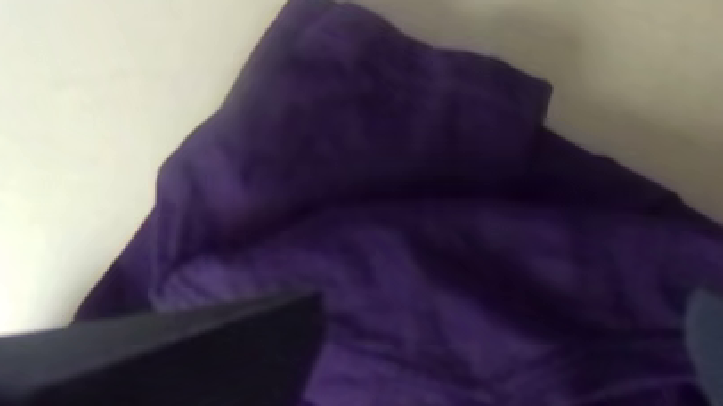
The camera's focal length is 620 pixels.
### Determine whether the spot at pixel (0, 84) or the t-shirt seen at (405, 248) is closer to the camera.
The t-shirt seen at (405, 248)

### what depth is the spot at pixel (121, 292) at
0.322 metres

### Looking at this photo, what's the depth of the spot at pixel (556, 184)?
0.261 metres

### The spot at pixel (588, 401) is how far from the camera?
0.226 metres

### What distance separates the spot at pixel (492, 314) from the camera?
0.234 metres

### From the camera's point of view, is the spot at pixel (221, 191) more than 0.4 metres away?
Nope

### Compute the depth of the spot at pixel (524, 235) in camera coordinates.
0.240 metres

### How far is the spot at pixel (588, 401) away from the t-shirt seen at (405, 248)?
0.096 metres

